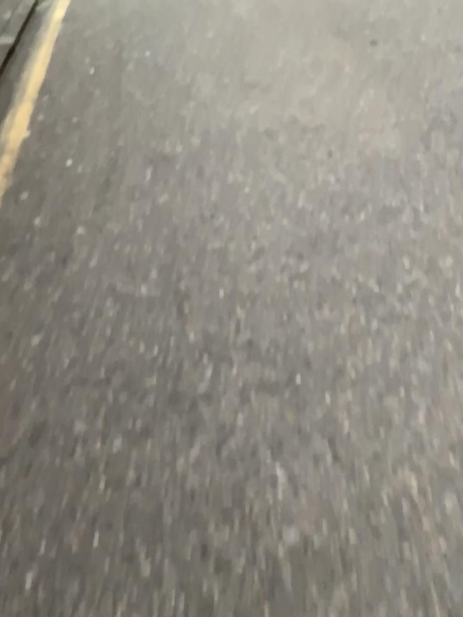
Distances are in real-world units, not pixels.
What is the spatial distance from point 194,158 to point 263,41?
59.7 inches

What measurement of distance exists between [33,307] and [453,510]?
147 cm

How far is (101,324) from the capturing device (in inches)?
98.4

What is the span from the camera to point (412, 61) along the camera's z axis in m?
3.97

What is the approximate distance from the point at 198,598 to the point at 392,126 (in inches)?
88.9

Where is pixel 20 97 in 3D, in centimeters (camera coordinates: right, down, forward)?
(-111, -111, 458)

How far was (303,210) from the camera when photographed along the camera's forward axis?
287 cm

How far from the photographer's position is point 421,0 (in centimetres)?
477

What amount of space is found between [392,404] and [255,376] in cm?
36

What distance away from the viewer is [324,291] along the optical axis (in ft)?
7.95

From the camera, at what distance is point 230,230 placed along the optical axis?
2841 millimetres

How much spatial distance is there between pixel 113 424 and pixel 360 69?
2.52m

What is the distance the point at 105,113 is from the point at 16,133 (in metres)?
0.42

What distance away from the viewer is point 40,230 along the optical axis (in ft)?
10.2

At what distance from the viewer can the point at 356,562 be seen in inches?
63.6

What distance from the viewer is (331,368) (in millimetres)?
2127

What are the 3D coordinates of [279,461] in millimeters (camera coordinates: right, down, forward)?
(103, 328, 1887)

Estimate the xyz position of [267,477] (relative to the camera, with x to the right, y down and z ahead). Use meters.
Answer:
(0.08, 0.36, 1.85)
